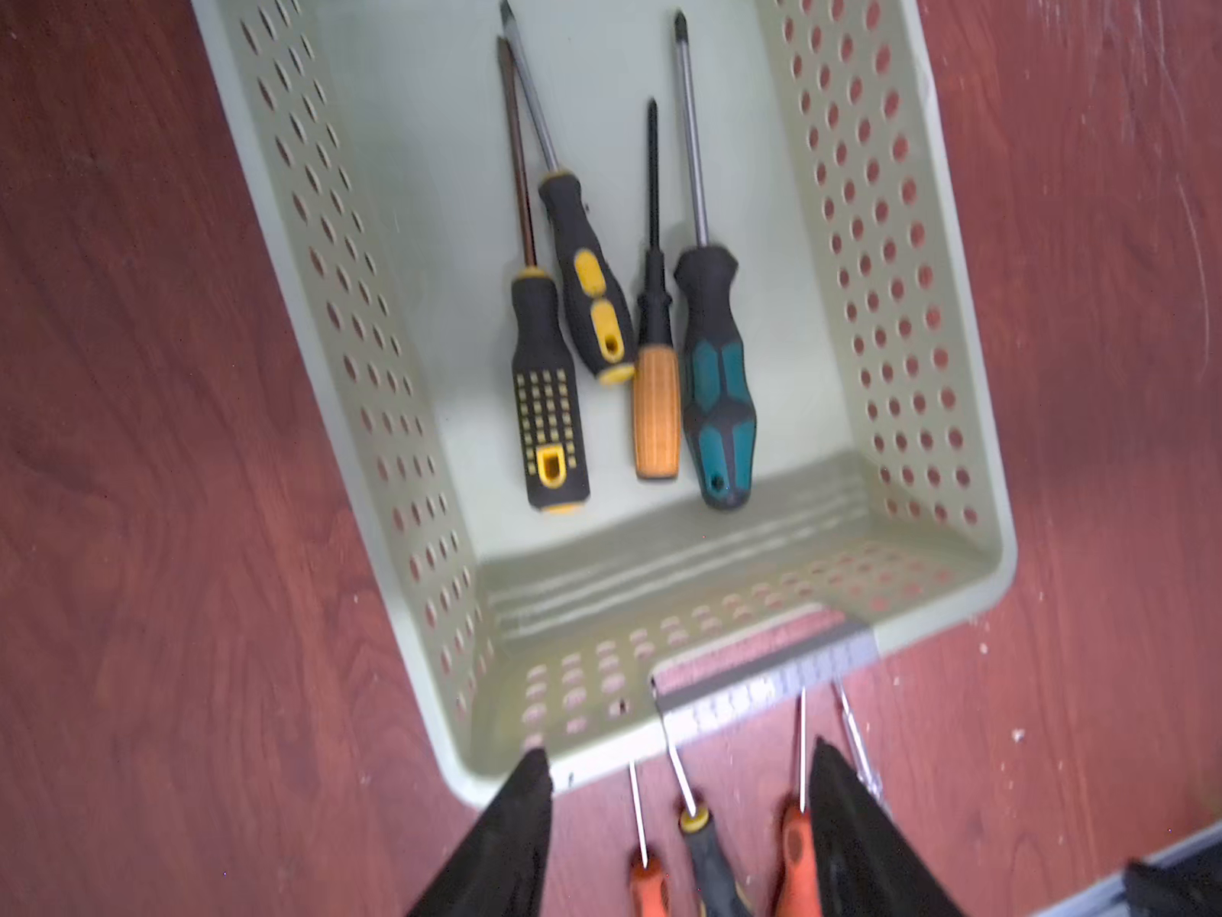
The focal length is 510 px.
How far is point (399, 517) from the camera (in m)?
0.165
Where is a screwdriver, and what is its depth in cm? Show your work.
Pixel: (551, 437)
Opposite edges: (499, 39), (560, 513)
Apparent span = √((560 − 499)² + (513 − 39)²) = 478 px
Physical span ≈ 19.3 cm
Distance from the camera = focal length × physical span / apparent span = 510 × 19.3 / 478 = 20.6 cm
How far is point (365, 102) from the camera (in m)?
0.214
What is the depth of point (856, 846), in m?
0.069
